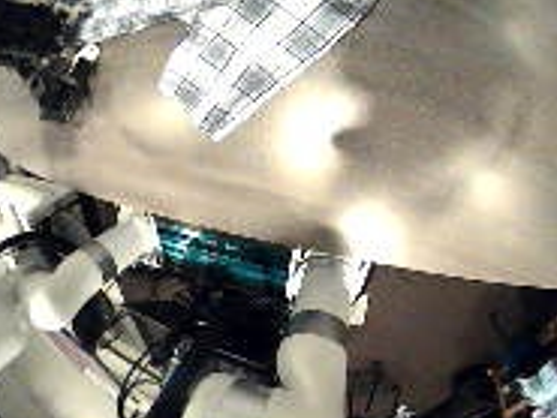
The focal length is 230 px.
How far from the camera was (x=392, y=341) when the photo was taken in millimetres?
1355

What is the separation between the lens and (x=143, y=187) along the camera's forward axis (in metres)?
0.34

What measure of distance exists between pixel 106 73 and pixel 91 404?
4.74 meters

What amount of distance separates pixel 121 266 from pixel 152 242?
0.319 feet

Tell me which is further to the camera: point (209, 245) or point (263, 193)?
point (209, 245)

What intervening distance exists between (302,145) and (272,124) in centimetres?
4.1

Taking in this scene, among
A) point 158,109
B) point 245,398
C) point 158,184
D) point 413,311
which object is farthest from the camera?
point 413,311

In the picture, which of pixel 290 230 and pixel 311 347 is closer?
pixel 311 347

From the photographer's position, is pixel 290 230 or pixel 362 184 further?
pixel 290 230

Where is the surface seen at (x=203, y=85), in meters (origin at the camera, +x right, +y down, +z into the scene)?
(-0.083, -0.142, 0.236)

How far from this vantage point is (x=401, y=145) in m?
0.22

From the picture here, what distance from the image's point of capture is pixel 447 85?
0.602ft

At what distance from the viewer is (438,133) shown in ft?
0.67

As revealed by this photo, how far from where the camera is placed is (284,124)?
24.8 cm

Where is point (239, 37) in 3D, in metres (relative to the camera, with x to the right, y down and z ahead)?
(-0.038, -0.182, 0.206)

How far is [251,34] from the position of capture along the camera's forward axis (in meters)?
0.20

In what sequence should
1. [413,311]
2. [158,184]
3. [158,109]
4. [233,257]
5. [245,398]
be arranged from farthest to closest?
[413,311] > [233,257] > [158,184] > [158,109] > [245,398]

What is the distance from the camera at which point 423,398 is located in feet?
5.05

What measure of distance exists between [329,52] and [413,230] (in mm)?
218

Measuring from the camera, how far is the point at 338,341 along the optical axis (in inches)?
10.10

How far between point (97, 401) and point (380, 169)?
485.2 centimetres

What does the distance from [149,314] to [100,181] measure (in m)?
0.30

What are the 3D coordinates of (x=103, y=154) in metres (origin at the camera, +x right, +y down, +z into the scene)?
(-0.311, -0.106, 0.339)
